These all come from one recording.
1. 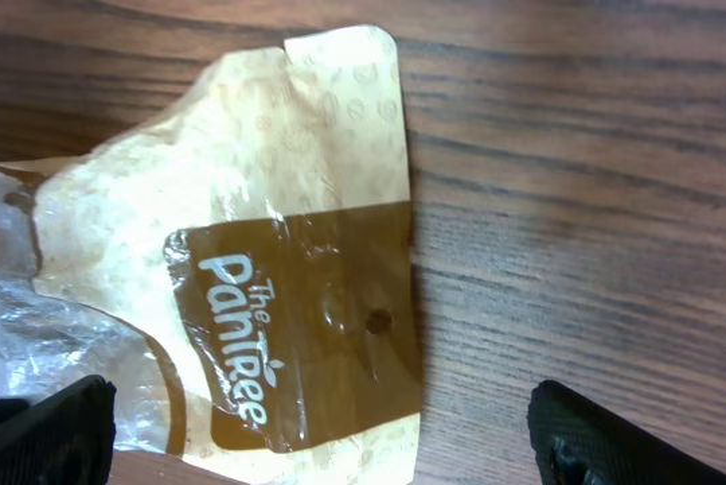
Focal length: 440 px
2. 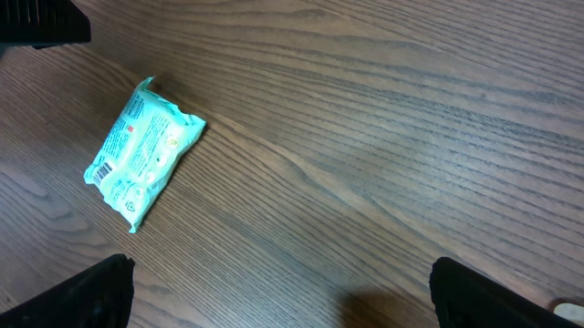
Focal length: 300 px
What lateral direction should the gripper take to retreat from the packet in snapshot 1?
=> right
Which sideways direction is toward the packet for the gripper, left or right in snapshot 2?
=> left
